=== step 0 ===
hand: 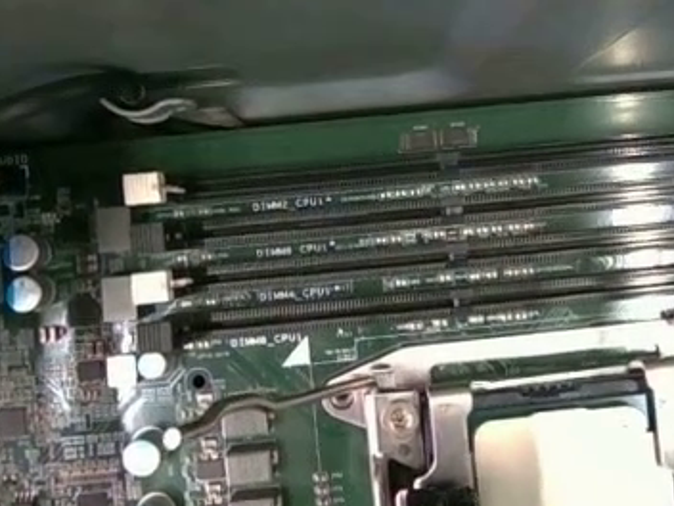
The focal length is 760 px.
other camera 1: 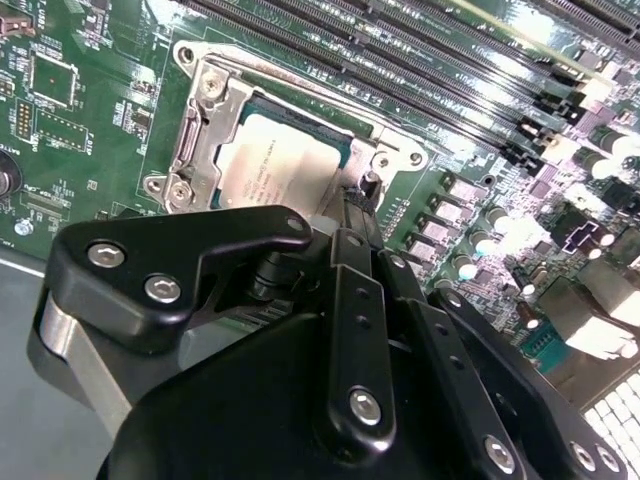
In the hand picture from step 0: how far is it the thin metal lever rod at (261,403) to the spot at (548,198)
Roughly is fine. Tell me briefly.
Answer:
Roughly 0.08m.
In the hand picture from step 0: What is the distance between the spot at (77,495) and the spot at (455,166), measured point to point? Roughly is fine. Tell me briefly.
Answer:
About 0.11m.
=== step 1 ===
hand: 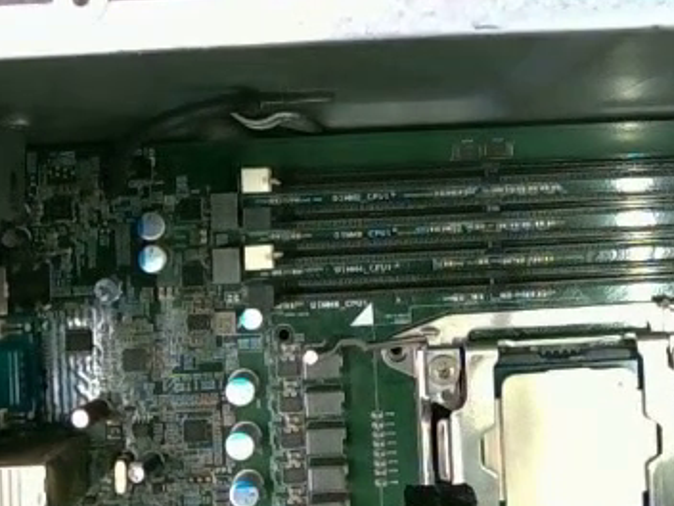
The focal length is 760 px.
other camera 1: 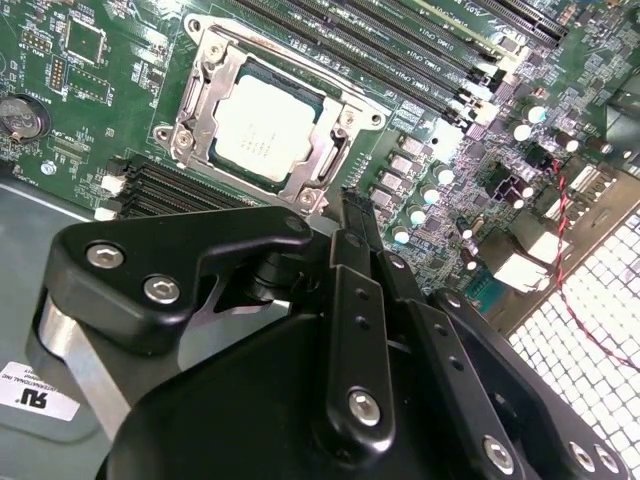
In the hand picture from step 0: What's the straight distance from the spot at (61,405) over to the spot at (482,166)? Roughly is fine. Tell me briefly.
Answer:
roughly 0.11m
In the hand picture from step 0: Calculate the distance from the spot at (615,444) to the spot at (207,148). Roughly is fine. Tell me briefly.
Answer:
Around 0.11m.
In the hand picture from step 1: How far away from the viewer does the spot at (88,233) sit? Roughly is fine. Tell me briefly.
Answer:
Somewhere near 0.22m.
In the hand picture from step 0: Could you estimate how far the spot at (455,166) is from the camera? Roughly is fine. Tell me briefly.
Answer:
The camera is 0.17m from the spot at (455,166).
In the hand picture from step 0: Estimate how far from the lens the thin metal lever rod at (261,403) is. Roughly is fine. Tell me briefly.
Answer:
Roughly 0.17m from the viewpoint.
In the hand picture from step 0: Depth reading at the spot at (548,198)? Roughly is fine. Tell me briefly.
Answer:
Looks like 0.17m.
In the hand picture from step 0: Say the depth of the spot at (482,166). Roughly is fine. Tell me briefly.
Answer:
I'd estimate 0.17m.
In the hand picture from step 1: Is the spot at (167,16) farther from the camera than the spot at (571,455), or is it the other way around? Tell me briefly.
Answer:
I'd go with the spot at (571,455).
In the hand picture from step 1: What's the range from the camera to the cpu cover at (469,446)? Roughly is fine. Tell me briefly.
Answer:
That's 0.21m.
